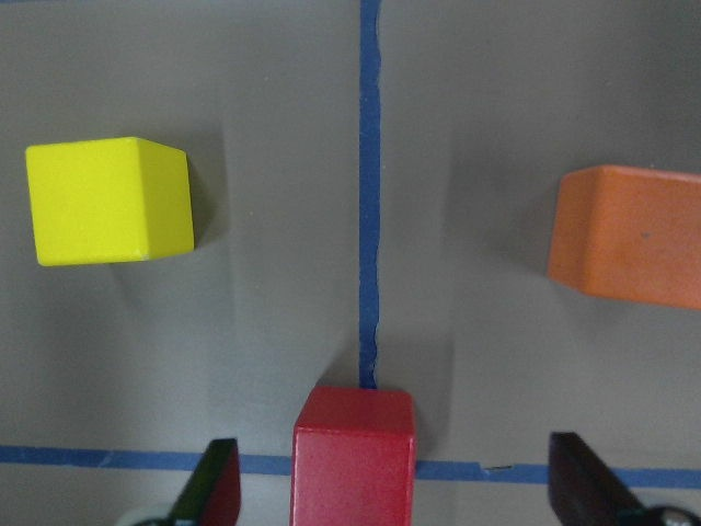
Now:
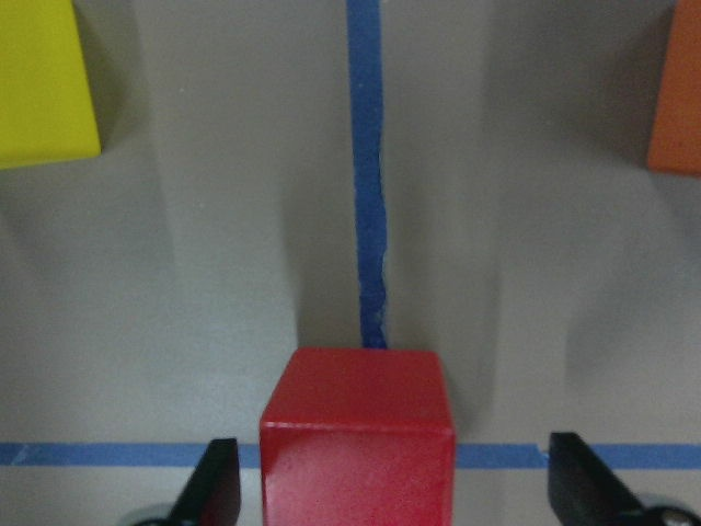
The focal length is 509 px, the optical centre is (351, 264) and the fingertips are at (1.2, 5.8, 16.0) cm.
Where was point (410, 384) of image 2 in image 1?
[389, 411]
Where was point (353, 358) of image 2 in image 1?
[353, 394]
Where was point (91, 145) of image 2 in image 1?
[188, 245]
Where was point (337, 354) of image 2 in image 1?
[342, 390]
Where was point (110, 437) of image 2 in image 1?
[174, 448]
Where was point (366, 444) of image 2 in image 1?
[359, 443]
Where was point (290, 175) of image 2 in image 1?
[317, 270]
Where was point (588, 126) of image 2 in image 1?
[510, 250]
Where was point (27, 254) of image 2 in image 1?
[133, 314]
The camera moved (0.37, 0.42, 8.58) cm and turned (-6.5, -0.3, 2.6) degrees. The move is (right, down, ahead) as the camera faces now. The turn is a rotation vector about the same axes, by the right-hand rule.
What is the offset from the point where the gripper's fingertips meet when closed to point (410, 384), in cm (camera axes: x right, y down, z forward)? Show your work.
Same point in image 1: (389, 411)
Lens distortion: small
Corrected for the turn = (389, 411) rotated by (6.5, 0.3, -2.6) degrees = (396, 348)
Shift in y = 348 − 384 = -36 px
Pixels from centre = 348 − 264 = 84 px
Depth = (focal length × move down − pixels from centre × move ahead) ÷ shift = (509 × 0.42 − 84 × 8.58) ÷ (-36) = (213.78 − 720.72) ÷ (-36) = -506.94 ÷ (-36) = 14.1 cm
Right of the camera = (x − centre x) × depth ÷ focal length = (410 − 351) × 14.1 ÷ 509 = 1.6 cm
Down from the camera = (y − centre y) × depth ÷ focal length = (384 − 264) × 14.1 ÷ 509 = 3.3 cm
Offset = (right, down, depth) − fingertips = (1.6, 3.3, 14.1) − (1.2, 5.8, 16.0) = (0.4, -2.5, -1.9) cm
Would the fingertips close on that exact spot? no
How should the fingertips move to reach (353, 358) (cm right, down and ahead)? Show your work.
Same point in image 1: (353, 394)
Lens distortion: small
Corrected for the turn = (353, 394) rotated by (6.5, 0.3, -2.6) degrees = (360, 334)
Shift in y = 334 − 358 = -24 px
Pixels from centre = 334 − 264 = 70 px
Depth = (focal length × move down − pixels from centre × move ahead) ÷ shift = (509 × 0.42 − 70 × 8.58) ÷ (-24) = (213.78 − 600.6) ÷ (-24) = -386.82 ÷ (-24) = 16.1 cm
Right of the camera = (x − centre x) × depth ÷ focal length = (353 − 351) × 16.1 ÷ 509 = 0.1 cm
Down from the camera = (y − centre y) × depth ÷ focal length = (358 − 264) × 16.1 ÷ 509 = 3.0 cm
Offset = (right, down, depth) − fingertips = (0.1, 3.0, 16.1) − (1.2, 5.8, 16.0) = (-1.1, -2.8, 0.1) cm
Would the fingertips close on that exact spot? no
